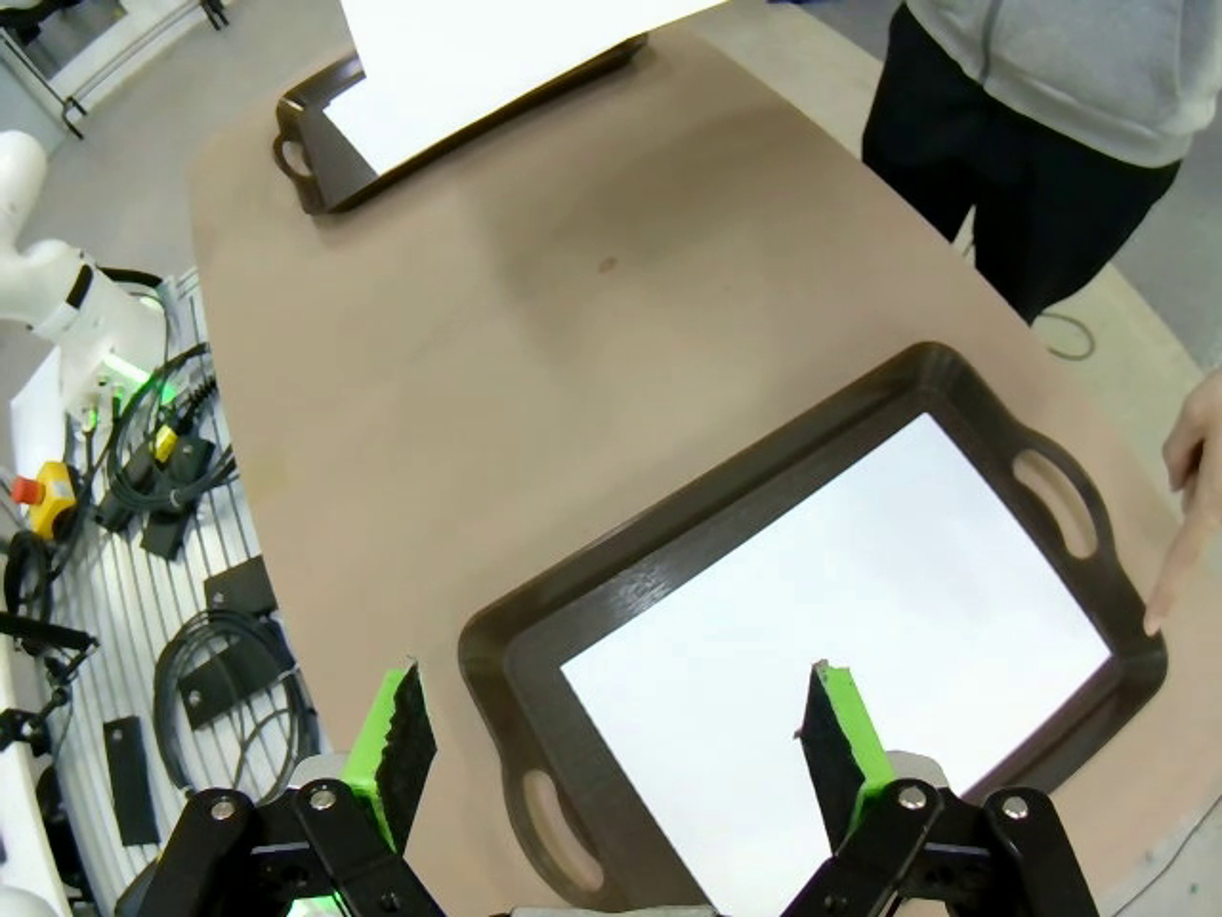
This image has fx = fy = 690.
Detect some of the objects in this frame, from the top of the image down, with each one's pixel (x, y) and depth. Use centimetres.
brown serving tray: [327, 172]; 65.1 cm
white paper sheet: [959, 640]; 38.2 cm
brown serving tray: [512, 656]; 43.2 cm

